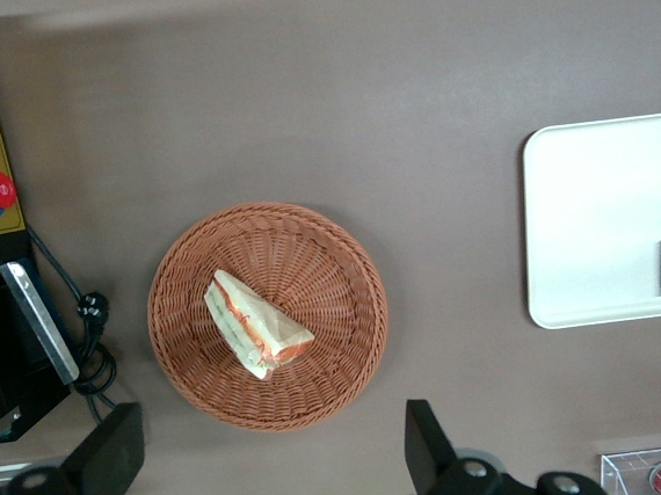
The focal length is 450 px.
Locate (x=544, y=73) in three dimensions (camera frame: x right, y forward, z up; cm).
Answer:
(26.3, 55.2, 21.3)

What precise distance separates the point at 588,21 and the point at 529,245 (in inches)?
10.94

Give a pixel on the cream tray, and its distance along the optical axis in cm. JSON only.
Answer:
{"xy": [608, 216], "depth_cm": 58.2}

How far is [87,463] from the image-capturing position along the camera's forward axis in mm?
109

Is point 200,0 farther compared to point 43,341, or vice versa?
point 200,0

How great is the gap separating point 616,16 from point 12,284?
75.9 centimetres

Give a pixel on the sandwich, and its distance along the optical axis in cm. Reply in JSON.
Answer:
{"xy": [254, 326], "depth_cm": 49.9}

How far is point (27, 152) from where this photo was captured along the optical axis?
561 mm

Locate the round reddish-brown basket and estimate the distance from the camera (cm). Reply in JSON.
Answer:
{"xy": [307, 252], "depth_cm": 57.3}

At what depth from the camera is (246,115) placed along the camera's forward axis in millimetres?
557

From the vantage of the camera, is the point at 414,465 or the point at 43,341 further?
the point at 43,341

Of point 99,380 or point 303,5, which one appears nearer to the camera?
point 303,5

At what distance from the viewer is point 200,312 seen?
1.925 feet

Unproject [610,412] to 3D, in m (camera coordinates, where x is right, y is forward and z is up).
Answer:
(0.400, 0.631, -0.235)

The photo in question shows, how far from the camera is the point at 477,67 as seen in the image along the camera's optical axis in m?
0.55

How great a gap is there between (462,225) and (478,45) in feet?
0.72

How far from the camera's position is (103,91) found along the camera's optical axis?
55.1 centimetres

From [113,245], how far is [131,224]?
0.04 metres

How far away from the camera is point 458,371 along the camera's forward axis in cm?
61.8

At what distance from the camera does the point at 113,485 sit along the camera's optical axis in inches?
4.81
